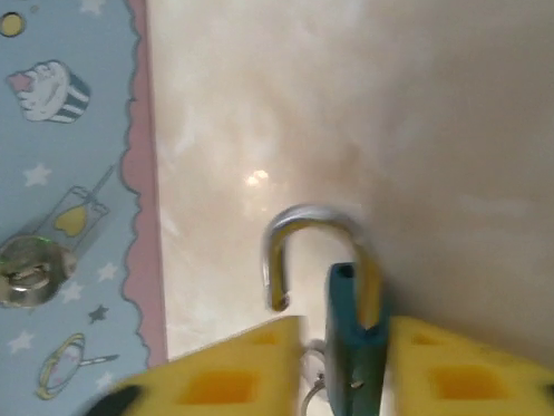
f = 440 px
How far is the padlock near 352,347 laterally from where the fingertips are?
Right 0.1 cm

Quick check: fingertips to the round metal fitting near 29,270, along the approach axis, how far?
Approximately 2.8 cm

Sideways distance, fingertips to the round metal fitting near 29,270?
Left 8.8 cm

